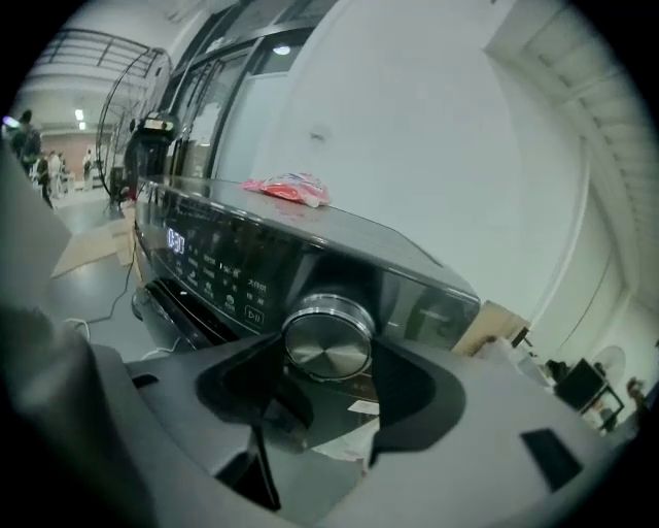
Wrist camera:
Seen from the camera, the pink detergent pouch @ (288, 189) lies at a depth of 30.5 cm.
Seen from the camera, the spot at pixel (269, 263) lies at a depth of 10.2 cm.
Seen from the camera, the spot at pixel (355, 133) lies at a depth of 67.7 cm.
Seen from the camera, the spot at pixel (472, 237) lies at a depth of 65.4 cm.
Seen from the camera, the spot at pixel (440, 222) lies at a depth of 69.0 cm.
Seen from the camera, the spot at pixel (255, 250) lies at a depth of 10.2 cm.
